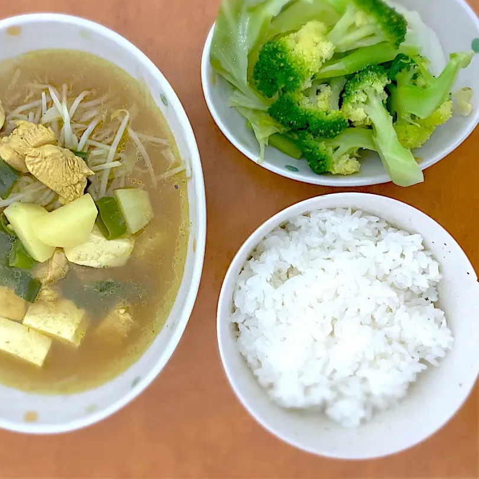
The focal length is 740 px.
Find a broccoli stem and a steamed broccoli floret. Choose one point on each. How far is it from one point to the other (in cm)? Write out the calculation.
Broccoli stem: at (391, 145), depth ≈ 32.8 cm
Steamed broccoli floret: at (380, 122), depth ≈ 33.1 cm
Offset in the image plane ≈ 1.1 cm
Depth offset = 33.1 - 32.8 = 0.3 cm
Total distance = sqrt(offset in the image plane^2 + depth offset^2) = sqrt(1.1^2 + 0.3^2) = 1.1 cm
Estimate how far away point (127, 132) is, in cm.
35.9
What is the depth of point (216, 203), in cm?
37.7
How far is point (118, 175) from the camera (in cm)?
35.8
